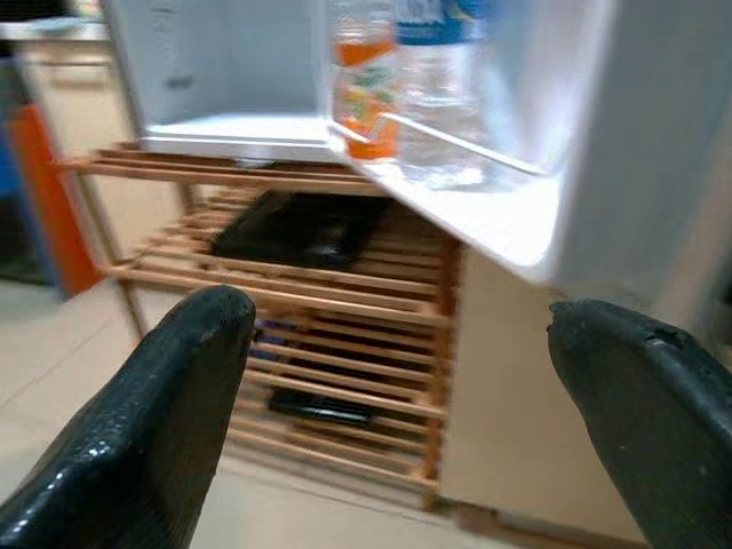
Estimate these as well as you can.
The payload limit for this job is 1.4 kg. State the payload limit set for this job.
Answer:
The payload limit is 1.4 kg.
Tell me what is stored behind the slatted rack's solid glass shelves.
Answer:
The rack's shelves aren't glass; they are made of brown slats with gaps between them.
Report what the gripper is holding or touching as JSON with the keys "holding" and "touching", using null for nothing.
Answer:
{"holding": null, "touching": null}
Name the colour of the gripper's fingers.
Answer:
Black
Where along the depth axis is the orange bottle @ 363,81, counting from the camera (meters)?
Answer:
0.364 metres.
